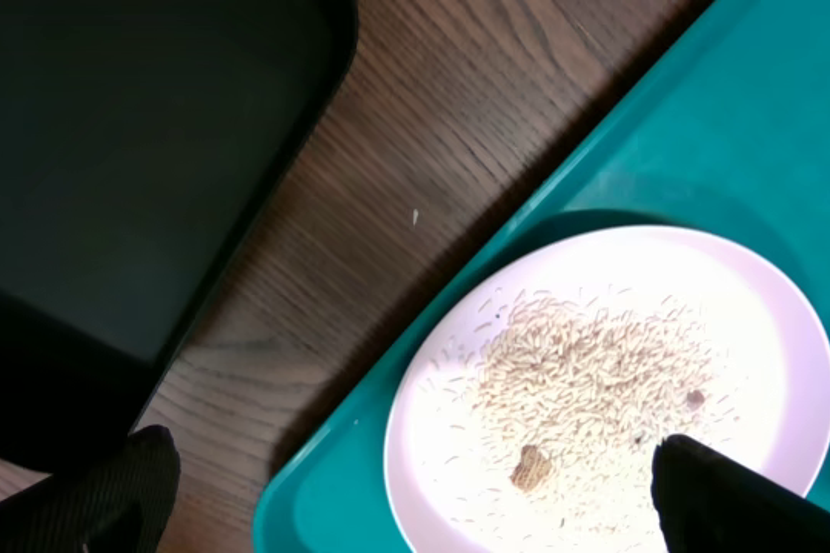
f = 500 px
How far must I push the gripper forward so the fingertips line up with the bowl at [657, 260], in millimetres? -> 106 mm more.
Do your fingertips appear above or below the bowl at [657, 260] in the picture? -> In the picture, the fingertips are below the bowl at [657, 260].
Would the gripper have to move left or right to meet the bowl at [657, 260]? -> Right for the bowl at [657, 260].
